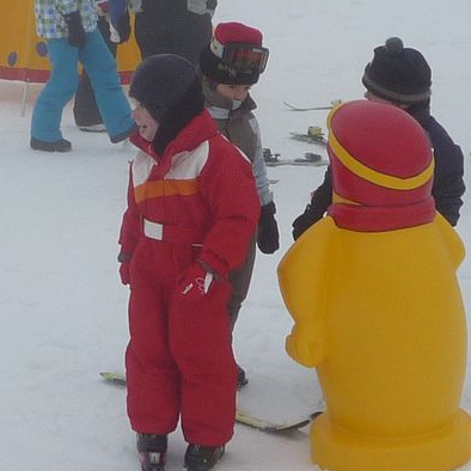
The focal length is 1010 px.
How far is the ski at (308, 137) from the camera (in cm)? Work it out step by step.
Edges: (290, 134), (327, 141)
True size ~ 30.9 cm
Size in pixels = sqrt((327 - 290)**2 + (141 - 134)**2) = 38 px
Depth = focal length * true size / size in pixels = 1010 * 30.9 / 38 = 821.3 cm
